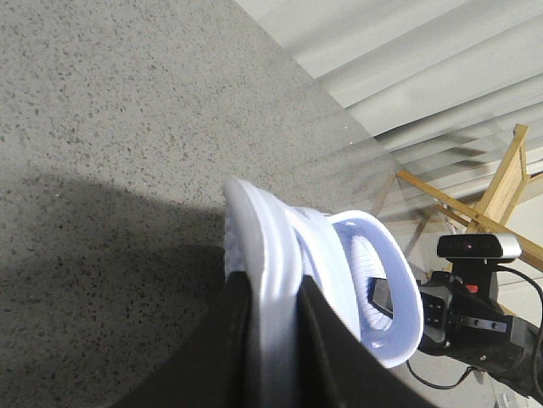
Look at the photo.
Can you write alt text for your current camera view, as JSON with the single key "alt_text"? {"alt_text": "Close-up of a pale, hollow object on a speckled grey surface, with a black mechanical device on the right and a wooden frame and pale folds behind."}
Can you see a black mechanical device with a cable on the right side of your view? Yes, a black mechanical device with a cable is on the right.
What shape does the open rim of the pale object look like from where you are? The open rim looks like an elongated oval.
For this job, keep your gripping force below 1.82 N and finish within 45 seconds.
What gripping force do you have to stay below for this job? I have to keep my gripping force below 1.82 N.
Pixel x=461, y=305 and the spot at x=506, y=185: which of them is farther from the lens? Ranking pixel x=461, y=305 and the spot at x=506, y=185 by depth, the farther comes out as the spot at x=506, y=185.
